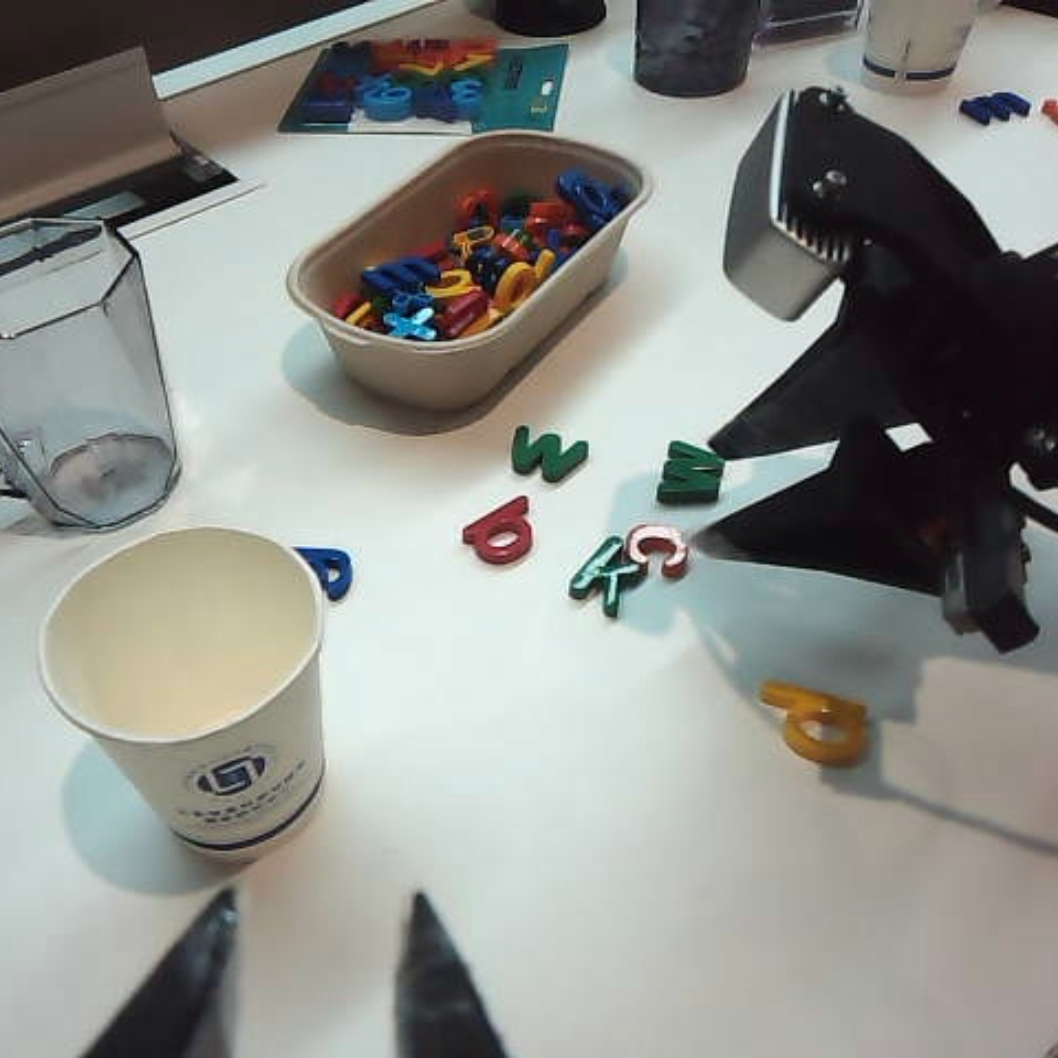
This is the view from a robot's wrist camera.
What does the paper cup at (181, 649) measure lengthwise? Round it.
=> roughly 0.10 metres
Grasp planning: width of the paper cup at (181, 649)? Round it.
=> roughly 0.07 metres
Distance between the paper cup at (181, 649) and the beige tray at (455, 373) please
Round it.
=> roughly 0.17 metres
